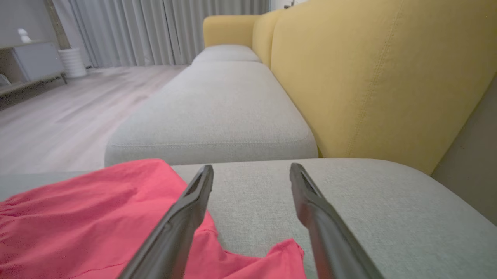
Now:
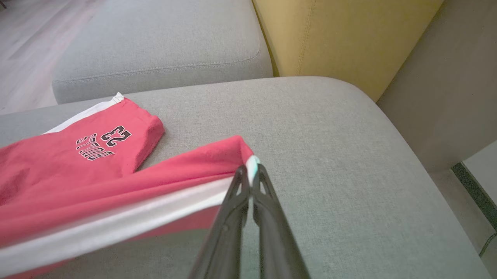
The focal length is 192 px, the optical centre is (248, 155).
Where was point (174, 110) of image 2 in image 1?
[249, 185]
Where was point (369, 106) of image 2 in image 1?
[450, 192]
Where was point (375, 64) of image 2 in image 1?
[423, 150]
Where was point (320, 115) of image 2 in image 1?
[410, 200]
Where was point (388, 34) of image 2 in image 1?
[436, 124]
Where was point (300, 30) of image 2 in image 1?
[353, 118]
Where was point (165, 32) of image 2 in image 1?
[223, 113]
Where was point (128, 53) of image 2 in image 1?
[188, 128]
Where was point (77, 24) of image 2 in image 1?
[124, 101]
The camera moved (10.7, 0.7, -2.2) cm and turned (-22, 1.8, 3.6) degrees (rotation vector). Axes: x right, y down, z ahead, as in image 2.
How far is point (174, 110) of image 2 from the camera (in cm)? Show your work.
Match in image 1: (249, 185)
Lens distortion: small
Without the rotation = (249, 185) rotated by (22, -1.8, -3.6) degrees = (242, 110)
Parallax in x = 242 - 174 = 68 px
Pixels from centre = 242 - 248 = -6 px
Depth = (focal length * move right - pixels from centre * move ahead) / parallax = (192 * 10.7 - (-6) * (-2.2)) / 68 = (2054.4 - 13.2) / 68 = 2041.2 / 68 = 30.0 cm
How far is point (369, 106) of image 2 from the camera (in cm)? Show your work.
Match in image 1: (450, 192)
Lens distortion: too large to triangulate
Depth by eye: about 32.1 cm
